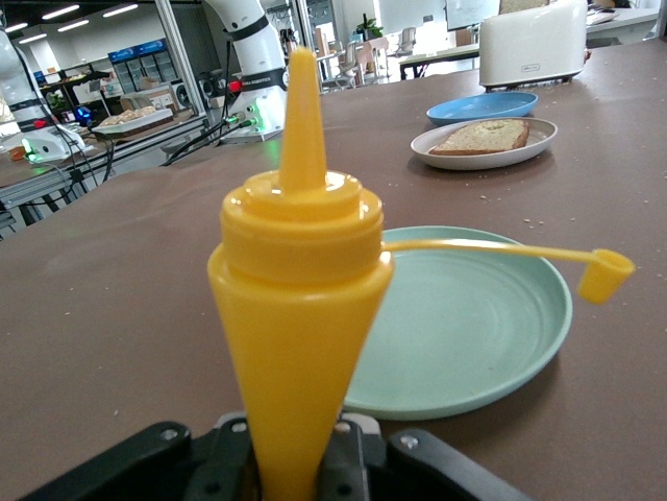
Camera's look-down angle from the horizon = 27°
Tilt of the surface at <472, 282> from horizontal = 6°
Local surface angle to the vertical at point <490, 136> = 89°
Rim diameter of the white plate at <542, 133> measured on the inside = 179 mm
